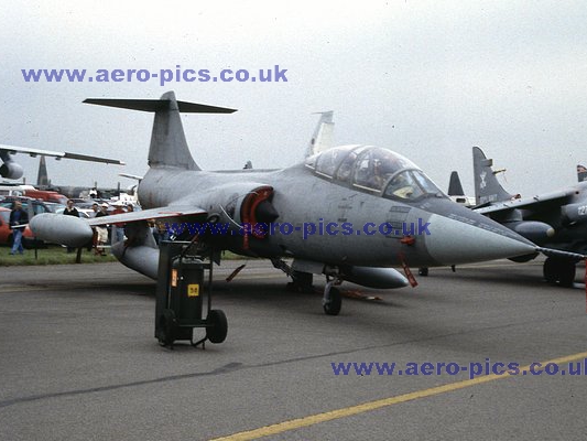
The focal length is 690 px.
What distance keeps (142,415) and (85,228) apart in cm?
897

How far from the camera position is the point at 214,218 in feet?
38.1

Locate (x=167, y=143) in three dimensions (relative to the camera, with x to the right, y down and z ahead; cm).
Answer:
(-295, -180, 1626)

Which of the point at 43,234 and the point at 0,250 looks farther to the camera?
the point at 0,250

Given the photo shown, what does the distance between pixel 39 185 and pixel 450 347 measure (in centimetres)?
7885

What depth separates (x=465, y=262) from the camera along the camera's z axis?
25.1 ft

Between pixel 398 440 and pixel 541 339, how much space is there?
4909 millimetres

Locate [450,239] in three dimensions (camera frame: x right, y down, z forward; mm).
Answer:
(1775, 217, 7782)

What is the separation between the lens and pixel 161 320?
23.2ft

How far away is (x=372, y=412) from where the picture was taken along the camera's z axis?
478 centimetres

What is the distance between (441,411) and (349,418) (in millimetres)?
708

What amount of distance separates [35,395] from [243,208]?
20.6ft

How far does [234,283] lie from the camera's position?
1458 centimetres

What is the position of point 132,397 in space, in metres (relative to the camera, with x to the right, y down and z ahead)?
(-1.16, 1.27, 4.98)

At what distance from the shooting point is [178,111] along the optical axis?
16.6m

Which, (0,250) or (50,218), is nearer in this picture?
(50,218)

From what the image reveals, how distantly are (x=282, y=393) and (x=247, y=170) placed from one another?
8535 mm

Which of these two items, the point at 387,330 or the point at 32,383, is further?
the point at 387,330

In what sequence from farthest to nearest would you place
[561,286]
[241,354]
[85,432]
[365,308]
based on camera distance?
[561,286]
[365,308]
[241,354]
[85,432]

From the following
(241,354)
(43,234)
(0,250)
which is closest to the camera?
(241,354)

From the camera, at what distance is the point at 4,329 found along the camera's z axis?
7932mm

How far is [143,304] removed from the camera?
1065 centimetres

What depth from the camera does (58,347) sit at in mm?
6825
